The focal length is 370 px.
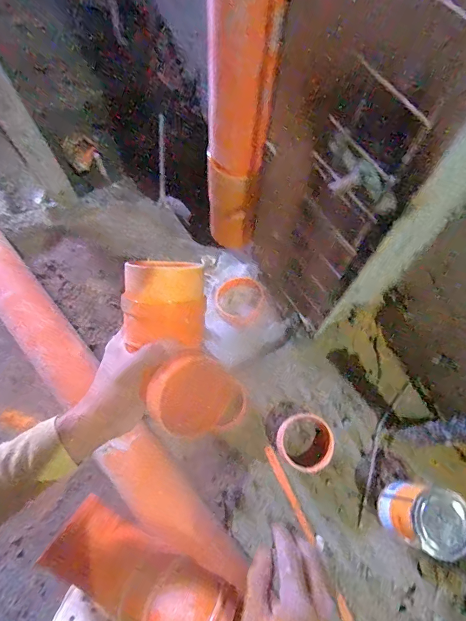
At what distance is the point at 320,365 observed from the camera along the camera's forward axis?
641mm

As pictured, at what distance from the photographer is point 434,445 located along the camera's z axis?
540 mm

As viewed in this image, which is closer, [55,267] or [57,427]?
[57,427]

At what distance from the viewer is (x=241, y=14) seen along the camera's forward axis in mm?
348

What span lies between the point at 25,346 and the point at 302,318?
437mm

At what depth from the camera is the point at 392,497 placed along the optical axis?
0.542 m

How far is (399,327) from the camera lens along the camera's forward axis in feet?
1.949

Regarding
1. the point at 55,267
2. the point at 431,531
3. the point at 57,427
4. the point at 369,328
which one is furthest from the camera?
the point at 55,267

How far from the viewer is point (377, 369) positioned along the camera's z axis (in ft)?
2.007

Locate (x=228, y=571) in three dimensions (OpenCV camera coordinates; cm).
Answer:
(-0.6, 37.1, 51.2)

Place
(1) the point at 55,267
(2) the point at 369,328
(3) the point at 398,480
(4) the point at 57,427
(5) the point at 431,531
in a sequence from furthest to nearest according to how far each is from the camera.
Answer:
(1) the point at 55,267 > (2) the point at 369,328 > (3) the point at 398,480 > (5) the point at 431,531 > (4) the point at 57,427

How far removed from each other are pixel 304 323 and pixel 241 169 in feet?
0.889

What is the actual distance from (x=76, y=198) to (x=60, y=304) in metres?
0.239

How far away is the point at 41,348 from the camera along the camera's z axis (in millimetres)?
559

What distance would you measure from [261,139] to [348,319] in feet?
1.046

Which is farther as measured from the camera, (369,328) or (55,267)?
(55,267)

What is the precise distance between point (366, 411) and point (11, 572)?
1.898ft

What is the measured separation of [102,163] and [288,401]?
2.052 feet

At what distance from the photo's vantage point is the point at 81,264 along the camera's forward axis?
728 millimetres

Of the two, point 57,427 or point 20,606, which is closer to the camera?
point 57,427

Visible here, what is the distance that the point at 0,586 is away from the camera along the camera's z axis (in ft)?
1.652

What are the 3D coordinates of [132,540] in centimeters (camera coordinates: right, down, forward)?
(-12.0, 27.5, 43.4)

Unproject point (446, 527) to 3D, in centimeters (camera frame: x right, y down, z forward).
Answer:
(27.5, 27.9, 46.2)
